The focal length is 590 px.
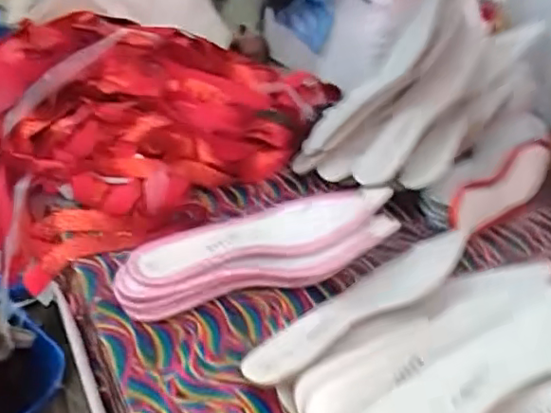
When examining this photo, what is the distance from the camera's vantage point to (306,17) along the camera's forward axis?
108.6 centimetres

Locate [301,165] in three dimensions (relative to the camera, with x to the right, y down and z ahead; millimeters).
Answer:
(33, -53, 756)

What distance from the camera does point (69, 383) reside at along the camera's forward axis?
1120 millimetres

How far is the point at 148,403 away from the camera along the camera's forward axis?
42.8cm

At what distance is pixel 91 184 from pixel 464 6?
48.9 centimetres

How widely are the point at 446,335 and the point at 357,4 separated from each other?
0.62 meters

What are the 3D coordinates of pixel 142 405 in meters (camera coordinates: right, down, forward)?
(-0.097, 0.146, 0.425)

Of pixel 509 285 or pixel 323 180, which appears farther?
pixel 323 180

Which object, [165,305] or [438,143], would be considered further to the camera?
[438,143]

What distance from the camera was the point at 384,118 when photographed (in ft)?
2.41

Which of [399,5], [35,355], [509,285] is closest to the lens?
[509,285]

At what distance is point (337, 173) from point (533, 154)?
0.775ft

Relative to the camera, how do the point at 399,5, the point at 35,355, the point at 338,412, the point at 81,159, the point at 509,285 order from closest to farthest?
the point at 338,412, the point at 509,285, the point at 81,159, the point at 399,5, the point at 35,355

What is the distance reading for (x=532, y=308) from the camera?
0.44 meters

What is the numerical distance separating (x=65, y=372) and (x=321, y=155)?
2.362 ft

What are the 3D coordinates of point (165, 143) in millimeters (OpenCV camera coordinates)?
(-127, -73, 673)

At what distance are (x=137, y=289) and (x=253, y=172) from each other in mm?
293

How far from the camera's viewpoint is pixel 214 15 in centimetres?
104.7

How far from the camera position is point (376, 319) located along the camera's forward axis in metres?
0.49

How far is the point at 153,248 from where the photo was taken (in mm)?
544

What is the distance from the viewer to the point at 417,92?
2.357 ft

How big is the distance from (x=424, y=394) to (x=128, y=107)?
1.496 ft

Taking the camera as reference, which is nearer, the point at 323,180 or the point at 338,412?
the point at 338,412
